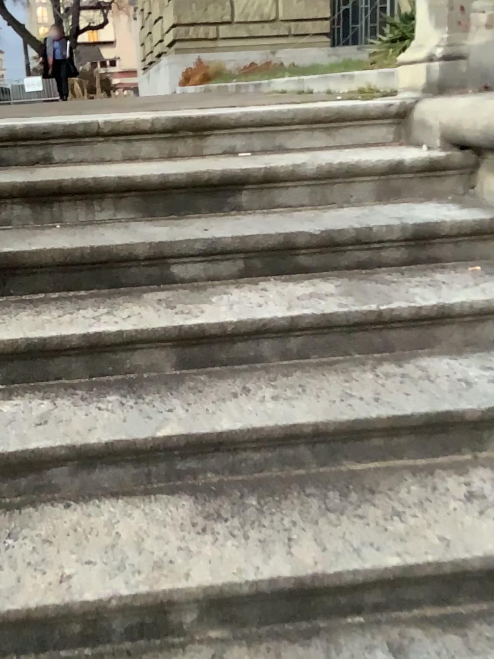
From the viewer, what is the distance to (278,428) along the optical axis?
173 centimetres

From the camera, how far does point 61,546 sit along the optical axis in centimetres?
151

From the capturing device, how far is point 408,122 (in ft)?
9.23

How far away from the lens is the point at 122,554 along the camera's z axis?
148cm

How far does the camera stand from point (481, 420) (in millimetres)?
1843

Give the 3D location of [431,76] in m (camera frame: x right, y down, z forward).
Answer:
(0.69, -0.95, 3.07)

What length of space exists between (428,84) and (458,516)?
1.97m

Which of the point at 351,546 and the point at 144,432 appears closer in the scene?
the point at 351,546

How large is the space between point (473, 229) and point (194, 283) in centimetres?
84

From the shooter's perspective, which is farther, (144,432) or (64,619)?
(144,432)

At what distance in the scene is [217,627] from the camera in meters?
1.51

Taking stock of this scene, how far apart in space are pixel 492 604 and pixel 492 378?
54 cm

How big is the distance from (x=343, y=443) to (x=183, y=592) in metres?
0.52

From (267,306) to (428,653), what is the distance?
0.92 m

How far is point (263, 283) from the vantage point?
2166mm

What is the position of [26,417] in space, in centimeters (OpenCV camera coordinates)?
(-48, 19, 175)

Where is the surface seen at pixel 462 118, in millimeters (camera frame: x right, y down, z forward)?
(601, -589, 2289)

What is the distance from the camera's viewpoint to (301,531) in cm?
155

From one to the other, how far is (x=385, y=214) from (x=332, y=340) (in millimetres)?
442

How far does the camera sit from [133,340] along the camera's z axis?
2057mm
